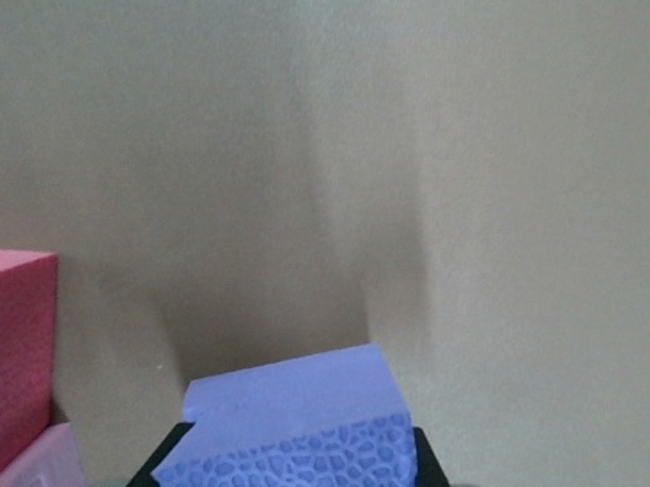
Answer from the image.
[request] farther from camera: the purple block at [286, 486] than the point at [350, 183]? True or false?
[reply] False
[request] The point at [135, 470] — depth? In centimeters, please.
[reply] The point at [135, 470] sits about 19 centimeters away.
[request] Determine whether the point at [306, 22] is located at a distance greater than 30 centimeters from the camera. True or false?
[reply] False
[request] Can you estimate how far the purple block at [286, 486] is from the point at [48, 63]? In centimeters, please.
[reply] It's about 15 centimeters.
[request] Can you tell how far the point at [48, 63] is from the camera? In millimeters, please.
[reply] Approximately 182 millimeters.
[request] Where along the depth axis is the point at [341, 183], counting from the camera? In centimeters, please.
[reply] It's roughly 19 centimeters from the lens.
